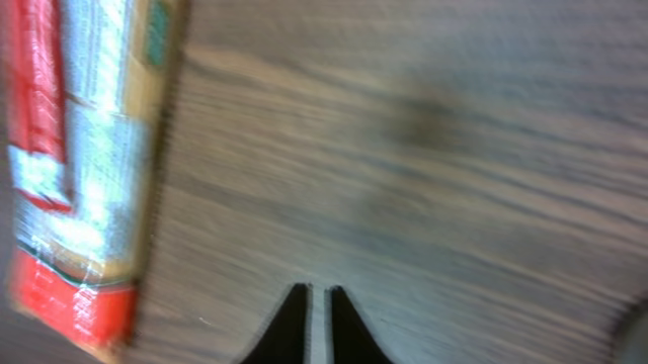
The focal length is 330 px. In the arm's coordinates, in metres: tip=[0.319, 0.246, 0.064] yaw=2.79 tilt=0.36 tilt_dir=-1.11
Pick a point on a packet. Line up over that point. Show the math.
Packet: at (82, 152)
Where the gripper would land: (359, 224)
Gap right in the picture ≈ -0.136 m
Gap up in the picture ≈ 0.035 m
Picture right, in the arm's axes = (cos(yaw), sin(yaw)) = (cos(2.79), sin(2.79)) = (-0.939, 0.344)
Picture up, in the arm's axes = (-sin(yaw), cos(yaw)) = (-0.344, -0.939)
Move = gap right × picture right + gap up × picture up = -0.136 × (-0.939, 0.344) + 0.035 × (-0.344, -0.939) = (0.116, -0.080) m
Target = tip + move = (0.319, 0.246) + (0.116, -0.080) = (0.435, 0.166) m
Distance to move = √(0.116² + (-0.080)²) = 0.141 m
Lined up to begin with (within 0.02 m)? 0.141 ≥ 0.02, so no
